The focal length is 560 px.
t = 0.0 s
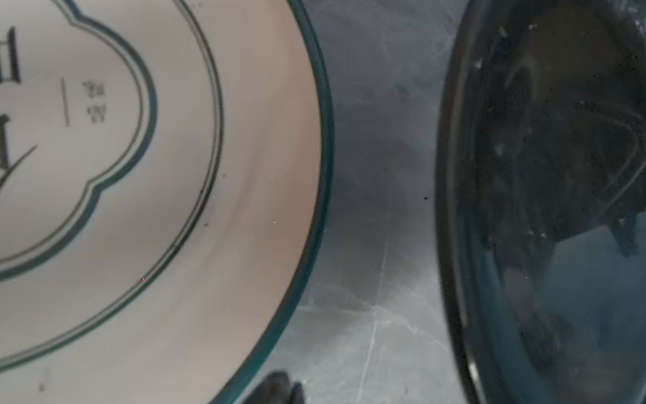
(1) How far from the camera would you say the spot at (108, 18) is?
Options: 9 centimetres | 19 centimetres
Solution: 19 centimetres
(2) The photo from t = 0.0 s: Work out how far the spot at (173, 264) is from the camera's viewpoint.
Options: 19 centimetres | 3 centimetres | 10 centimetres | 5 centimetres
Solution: 19 centimetres
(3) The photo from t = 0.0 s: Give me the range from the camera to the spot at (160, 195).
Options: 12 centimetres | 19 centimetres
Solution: 19 centimetres
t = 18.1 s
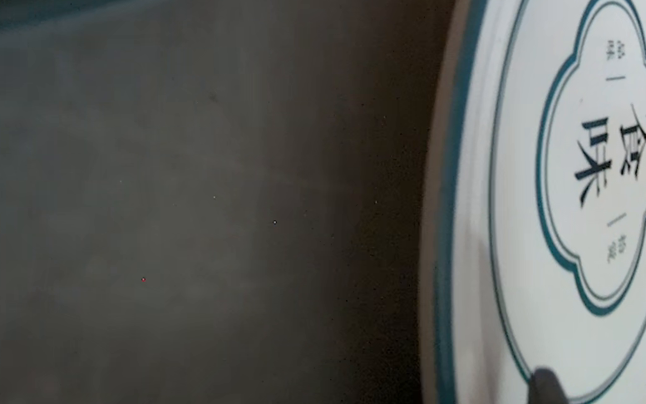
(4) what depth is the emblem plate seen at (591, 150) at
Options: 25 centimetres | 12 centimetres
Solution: 12 centimetres
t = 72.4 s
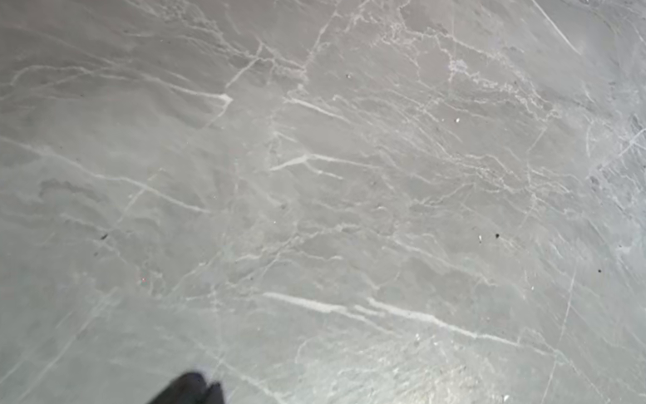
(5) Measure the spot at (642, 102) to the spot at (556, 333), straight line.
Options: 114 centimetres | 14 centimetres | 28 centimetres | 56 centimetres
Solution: 14 centimetres
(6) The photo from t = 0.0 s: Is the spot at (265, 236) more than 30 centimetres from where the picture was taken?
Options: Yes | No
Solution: No
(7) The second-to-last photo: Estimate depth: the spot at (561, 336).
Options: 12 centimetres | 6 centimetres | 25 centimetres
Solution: 12 centimetres
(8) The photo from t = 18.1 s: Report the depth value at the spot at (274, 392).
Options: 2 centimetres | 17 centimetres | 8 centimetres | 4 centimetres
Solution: 8 centimetres
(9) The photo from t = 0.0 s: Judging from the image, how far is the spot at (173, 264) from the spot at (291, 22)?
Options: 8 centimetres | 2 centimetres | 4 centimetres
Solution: 8 centimetres
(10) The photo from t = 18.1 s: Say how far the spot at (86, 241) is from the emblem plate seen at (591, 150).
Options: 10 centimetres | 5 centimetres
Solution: 10 centimetres
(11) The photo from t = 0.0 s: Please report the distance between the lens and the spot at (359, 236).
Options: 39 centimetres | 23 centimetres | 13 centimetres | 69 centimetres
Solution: 23 centimetres
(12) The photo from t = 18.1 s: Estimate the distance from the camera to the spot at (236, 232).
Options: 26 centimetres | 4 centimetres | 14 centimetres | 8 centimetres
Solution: 8 centimetres
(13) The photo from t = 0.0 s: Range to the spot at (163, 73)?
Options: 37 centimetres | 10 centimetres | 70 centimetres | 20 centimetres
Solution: 20 centimetres
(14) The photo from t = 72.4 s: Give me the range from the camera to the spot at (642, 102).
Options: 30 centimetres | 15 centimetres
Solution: 30 centimetres
